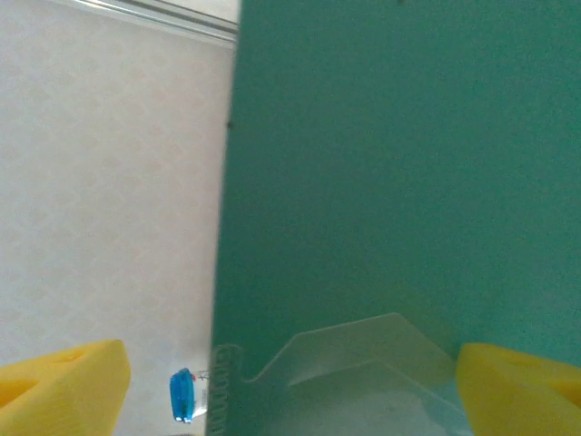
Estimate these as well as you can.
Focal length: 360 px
What's the distance to the spot at pixel 135,248 from the camera position? 67.7 cm.
Is the separation between the spot at pixel 157,40 and the camera under 100 cm? Answer yes or no. Yes.
What's the distance between the spot at pixel 181,359 and the spot at pixel 80,208? 36.3 cm.
